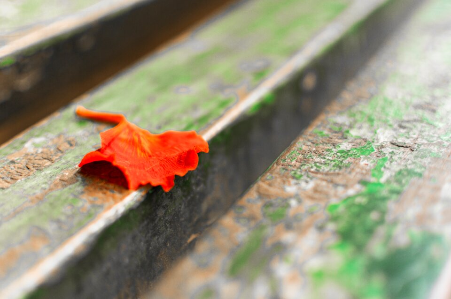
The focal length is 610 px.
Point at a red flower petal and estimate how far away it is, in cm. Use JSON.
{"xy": [144, 151], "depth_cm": 20.9}
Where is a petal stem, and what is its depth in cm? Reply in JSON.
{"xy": [99, 115], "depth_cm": 24.9}
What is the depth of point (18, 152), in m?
0.232
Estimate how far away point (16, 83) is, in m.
0.293
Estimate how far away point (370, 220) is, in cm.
19.1
